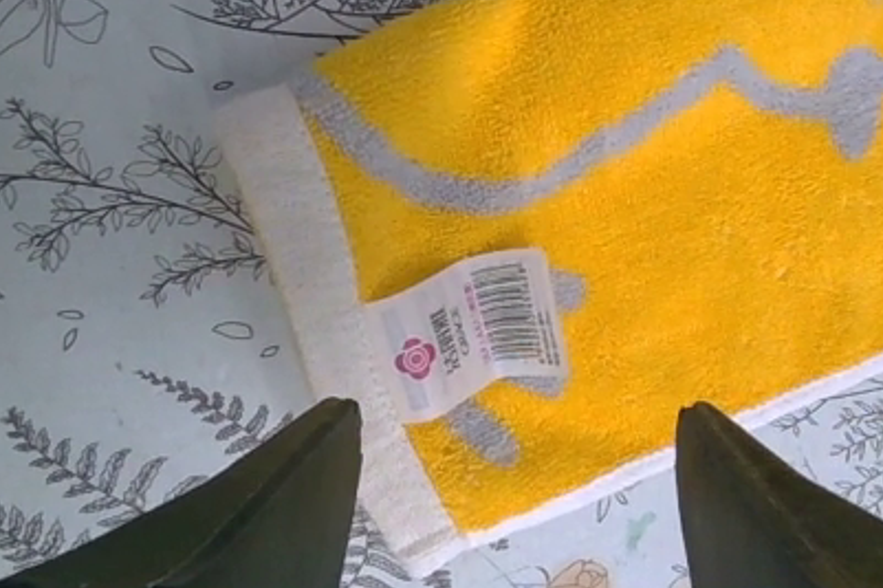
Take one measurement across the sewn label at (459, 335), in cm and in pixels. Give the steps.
Physical size ≈ 4.0 cm
Endpoints: (391, 352), (558, 313)
Size in pixels = √((558 − 391)² + (352 − 313)²) = 171 px
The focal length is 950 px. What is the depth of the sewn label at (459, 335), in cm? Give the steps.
Distance from the camera = focal length × physical size / size in pixels = 950 × 4.0 / 171 = 22.2 cm
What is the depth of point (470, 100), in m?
0.201
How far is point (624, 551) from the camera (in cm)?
25.3
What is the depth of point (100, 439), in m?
0.210
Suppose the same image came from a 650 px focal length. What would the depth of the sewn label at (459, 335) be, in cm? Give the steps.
Distance from the camera = focal length × physical size / size in pixels = 650 × 4.0 / 171 = 15.2 cm
